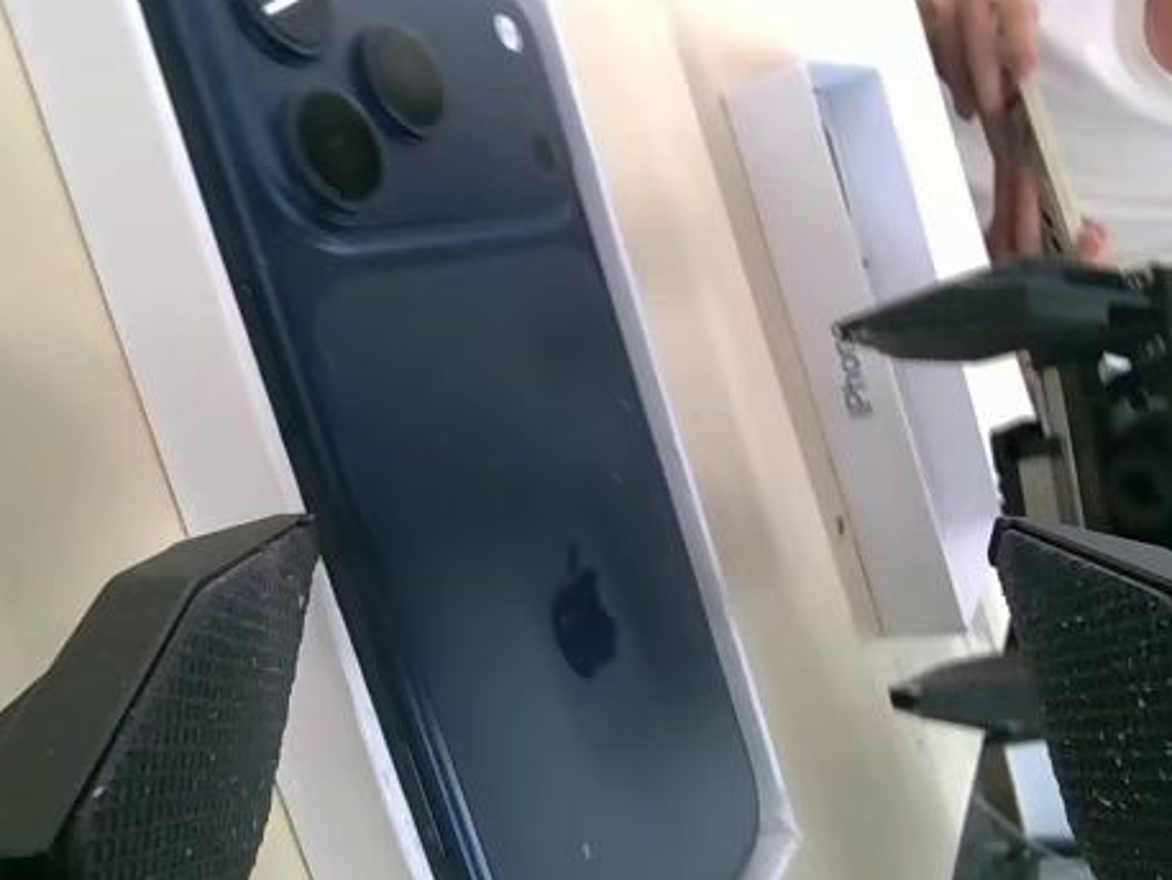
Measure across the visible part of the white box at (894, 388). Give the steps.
Real size ≈ 20.2 cm
Edges: (799, 64), (965, 626)
Size in pixels = sqrt((965 - 799)^2 + (626 - 64)^2) = 586 px
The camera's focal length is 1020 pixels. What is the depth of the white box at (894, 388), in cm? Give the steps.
Distance from the camera = focal length * real size / size in pixels = 1020 * 20.2 / 586 = 35.2 cm
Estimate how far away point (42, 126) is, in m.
0.13
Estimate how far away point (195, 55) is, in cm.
12.3
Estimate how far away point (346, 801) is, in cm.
12.7
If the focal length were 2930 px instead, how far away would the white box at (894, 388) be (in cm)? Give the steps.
Distance from the camera = focal length * real size / size in pixels = 2930 * 20.2 / 586 = 101.0 cm
